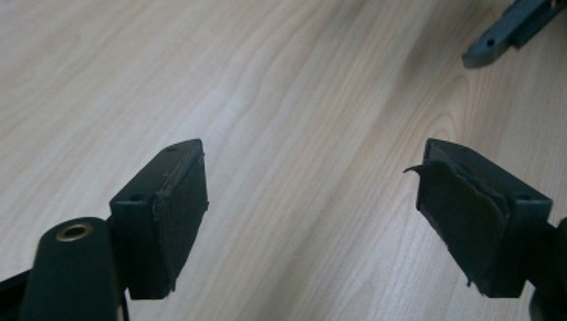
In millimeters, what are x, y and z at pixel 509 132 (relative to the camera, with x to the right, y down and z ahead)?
(145, -18, 208)

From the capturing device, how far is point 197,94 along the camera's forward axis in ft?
0.68

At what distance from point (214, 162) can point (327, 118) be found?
73mm

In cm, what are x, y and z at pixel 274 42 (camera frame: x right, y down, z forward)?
(-0.6, -8.2, 23.1)

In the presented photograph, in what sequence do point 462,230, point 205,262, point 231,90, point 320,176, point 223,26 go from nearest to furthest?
point 462,230 < point 205,262 < point 320,176 < point 231,90 < point 223,26

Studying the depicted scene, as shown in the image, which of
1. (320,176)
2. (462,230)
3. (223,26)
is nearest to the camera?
(462,230)

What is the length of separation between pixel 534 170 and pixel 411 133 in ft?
0.25

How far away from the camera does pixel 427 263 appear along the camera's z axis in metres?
0.17

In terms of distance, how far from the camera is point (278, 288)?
16.0cm

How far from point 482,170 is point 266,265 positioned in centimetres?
11.3

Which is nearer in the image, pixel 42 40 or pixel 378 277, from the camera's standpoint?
pixel 378 277

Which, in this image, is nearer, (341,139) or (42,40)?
(341,139)

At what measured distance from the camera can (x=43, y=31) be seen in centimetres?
22.3

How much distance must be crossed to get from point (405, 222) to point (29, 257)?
190mm

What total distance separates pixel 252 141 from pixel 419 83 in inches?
4.71

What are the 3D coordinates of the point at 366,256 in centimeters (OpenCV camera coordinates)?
(4.3, 4.9, 16.9)

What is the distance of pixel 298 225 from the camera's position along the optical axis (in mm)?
174

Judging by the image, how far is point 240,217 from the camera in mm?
175

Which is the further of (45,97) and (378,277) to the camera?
(45,97)

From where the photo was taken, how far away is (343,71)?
0.22m

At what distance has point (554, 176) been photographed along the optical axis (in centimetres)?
19.5

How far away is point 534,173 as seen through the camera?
0.20 metres

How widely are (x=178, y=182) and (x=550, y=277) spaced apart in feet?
0.27
